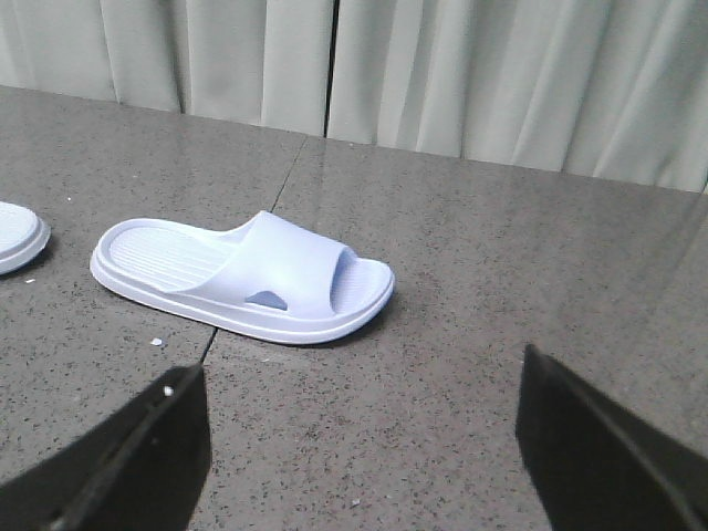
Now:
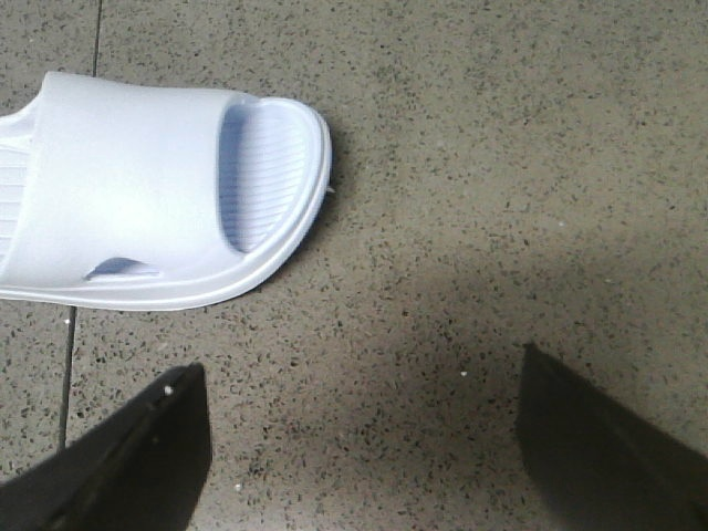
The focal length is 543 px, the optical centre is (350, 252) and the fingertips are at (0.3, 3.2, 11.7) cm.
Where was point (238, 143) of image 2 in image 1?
[342, 270]
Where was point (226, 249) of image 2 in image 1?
[328, 305]
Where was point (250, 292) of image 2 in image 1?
[327, 345]
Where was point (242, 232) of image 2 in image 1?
[337, 305]
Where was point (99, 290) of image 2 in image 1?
[246, 311]
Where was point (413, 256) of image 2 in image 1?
[429, 354]
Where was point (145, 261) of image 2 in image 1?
[283, 298]
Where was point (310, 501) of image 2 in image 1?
[343, 459]
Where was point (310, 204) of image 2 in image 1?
[377, 302]
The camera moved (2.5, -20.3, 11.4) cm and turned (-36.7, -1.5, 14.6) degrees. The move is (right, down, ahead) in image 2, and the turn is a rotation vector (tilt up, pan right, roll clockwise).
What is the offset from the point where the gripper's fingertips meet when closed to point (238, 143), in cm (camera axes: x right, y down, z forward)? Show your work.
Match in image 1: (342, 270)
Lens distortion: small
Without the rotation = (342, 270) rotated by (36.7, 1.5, -14.6) degrees = (310, -121)
Shift in y = -121 − 143 = -264 px
Pixels from centre = -121 − 252 = -373 px
Depth = (focal length × move down − pixels from centre × move ahead) ÷ shift = (543 × (-20.3) − (-373) × 11.4) ÷ (-264) = (-11022.9 − (-4252.2)) ÷ (-264) = -6770.7 ÷ (-264) = 25.6 cm
Right of the camera = (x − centre x) × depth ÷ focal length = (238 − 350) × 25.6 ÷ 543 = -5.3 cm
Down from the camera = (y − centre y) × depth ÷ focal length = (143 − 252) × 25.6 ÷ 543 = -5.1 cm
Offset = (right, down, depth) − fingertips = (-5.3, -5.1, 25.6) − (0.3, 3.2, 11.7) = (-5.6, -8.3, 13.9) cm
Between the fingers? no
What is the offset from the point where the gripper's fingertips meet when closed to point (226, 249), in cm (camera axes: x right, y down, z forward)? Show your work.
Match in image 1: (328, 305)
Lens distortion: small
Without the rotation = (328, 305) rotated by (36.7, 1.5, -14.6) degrees = (306, -68)
Shift in y = -68 − 249 = -317 px
Pixels from centre = -68 − 252 = -320 px
Depth = (focal length × move down − pixels from centre × move ahead) ÷ shift = (543 × (-20.3) − (-320) × 11.4) ÷ (-317) = (-11022.9 − (-3648)) ÷ (-317) = -7374.9 ÷ (-317) = 23.3 cm
Right of the camera = (x − centre x) × depth ÷ focal length = (226 − 350) × 23.3 ÷ 543 = -5.3 cm
Down from the camera = (y − centre y) × depth ÷ focal length = (249 − 252) × 23.3 ÷ 543 = -0.1 cm
Offset = (right, down, depth) − fingertips = (-5.3, -0.1, 23.3) − (0.3, 3.2, 11.7) = (-5.6, -3.3, 11.6) cm
Between the fingers? no
